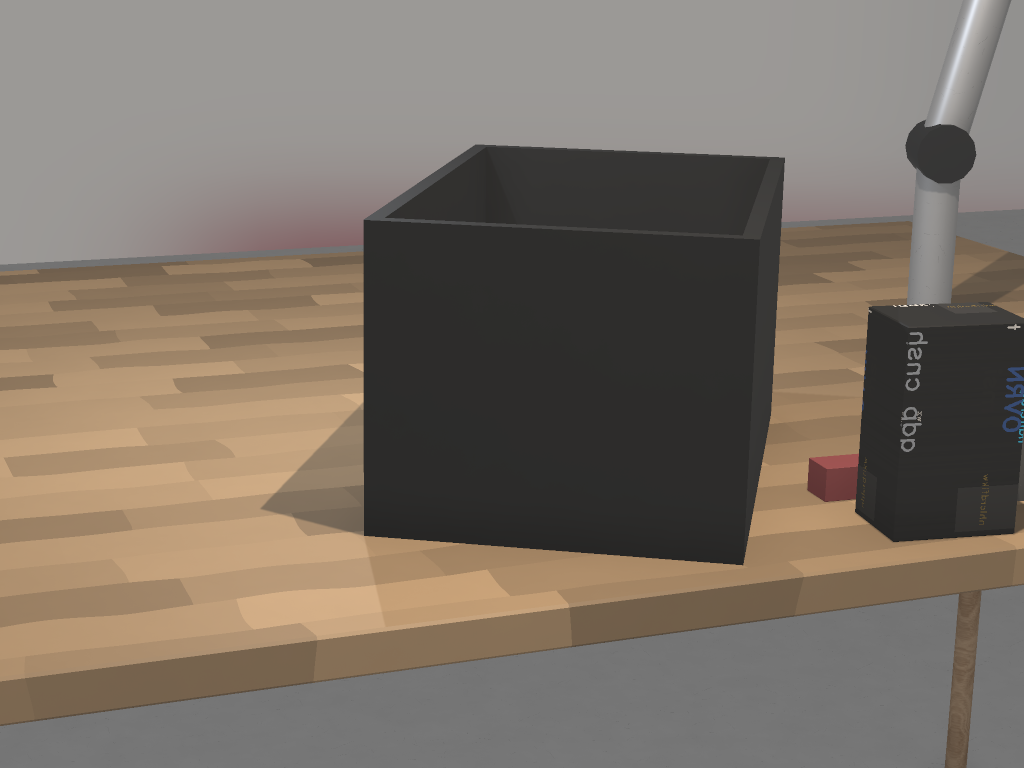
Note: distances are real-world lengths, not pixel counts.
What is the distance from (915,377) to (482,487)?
0.991 feet

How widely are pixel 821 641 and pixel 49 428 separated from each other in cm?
168.6

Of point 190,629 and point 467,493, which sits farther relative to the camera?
point 467,493

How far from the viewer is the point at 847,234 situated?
2.483m

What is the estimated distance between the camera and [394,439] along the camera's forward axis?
130.4 cm

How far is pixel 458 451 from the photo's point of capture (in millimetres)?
1298

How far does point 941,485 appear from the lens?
1.330m

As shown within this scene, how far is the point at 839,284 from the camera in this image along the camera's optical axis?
217.6cm

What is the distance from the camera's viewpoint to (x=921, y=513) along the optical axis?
4.368ft

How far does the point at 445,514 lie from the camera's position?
51.62 inches

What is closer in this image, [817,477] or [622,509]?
[622,509]

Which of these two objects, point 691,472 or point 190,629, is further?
point 691,472

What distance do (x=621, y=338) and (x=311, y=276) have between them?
3.150 feet

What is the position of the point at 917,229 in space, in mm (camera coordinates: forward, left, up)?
(1813, -381, 145)

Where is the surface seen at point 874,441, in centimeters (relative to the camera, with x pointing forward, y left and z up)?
(135.4, -25.5, -4.0)

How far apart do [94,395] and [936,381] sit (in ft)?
2.429

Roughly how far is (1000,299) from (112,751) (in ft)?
4.246

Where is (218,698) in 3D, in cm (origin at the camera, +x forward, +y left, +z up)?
(273.0, 41.6, -44.6)

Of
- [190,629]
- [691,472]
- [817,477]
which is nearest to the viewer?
[190,629]

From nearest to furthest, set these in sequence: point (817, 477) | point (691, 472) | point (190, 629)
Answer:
point (190, 629) → point (691, 472) → point (817, 477)

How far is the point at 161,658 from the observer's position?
1117 mm

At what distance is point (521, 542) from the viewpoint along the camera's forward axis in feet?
4.286

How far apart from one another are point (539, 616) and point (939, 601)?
207.2 centimetres
